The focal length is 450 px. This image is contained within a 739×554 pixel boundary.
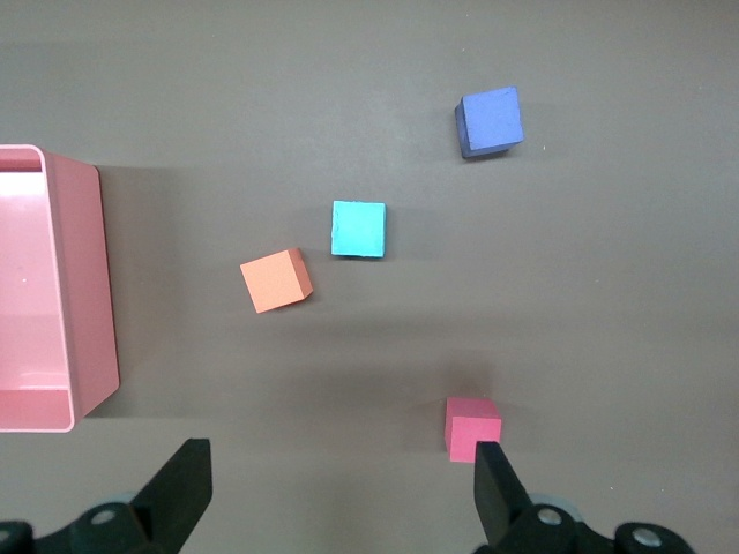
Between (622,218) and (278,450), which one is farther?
(278,450)

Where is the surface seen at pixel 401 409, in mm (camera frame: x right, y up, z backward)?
(37, -169, -595)

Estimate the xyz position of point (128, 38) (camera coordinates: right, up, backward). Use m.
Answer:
(-0.298, 0.297, -0.541)

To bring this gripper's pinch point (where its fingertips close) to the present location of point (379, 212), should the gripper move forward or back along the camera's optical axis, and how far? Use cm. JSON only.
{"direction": "forward", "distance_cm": 33.9}

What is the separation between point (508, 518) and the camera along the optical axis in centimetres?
11.4

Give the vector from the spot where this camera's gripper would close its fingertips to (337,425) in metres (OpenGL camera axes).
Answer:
(-0.037, -0.131, -0.437)

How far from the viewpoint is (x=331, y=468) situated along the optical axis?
0.611 m

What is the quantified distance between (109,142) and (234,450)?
436mm

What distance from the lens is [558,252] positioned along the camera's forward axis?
55.7cm

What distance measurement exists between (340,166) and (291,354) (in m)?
0.251

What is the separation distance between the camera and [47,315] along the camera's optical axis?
59.4 cm

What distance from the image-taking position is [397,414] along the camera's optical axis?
0.596 m

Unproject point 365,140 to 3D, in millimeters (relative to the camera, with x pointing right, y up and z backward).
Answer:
(-9, 174, -547)

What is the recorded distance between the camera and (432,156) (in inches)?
21.53

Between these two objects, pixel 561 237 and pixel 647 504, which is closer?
pixel 561 237

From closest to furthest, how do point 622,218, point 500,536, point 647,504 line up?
point 500,536, point 622,218, point 647,504

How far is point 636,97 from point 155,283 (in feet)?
2.103

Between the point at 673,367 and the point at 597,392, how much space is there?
101 mm

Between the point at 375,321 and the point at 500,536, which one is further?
the point at 375,321

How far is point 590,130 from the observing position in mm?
535

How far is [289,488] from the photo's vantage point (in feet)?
2.026

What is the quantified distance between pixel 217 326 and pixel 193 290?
0.184 feet

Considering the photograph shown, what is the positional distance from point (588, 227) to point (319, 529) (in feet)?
1.780

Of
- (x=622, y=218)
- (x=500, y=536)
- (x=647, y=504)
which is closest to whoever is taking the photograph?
(x=500, y=536)

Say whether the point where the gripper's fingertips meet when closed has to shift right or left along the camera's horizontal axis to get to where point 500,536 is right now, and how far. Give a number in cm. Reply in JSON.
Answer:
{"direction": "right", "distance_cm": 4.4}

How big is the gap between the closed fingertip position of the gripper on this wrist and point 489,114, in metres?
0.420

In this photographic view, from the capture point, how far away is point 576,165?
0.541 metres
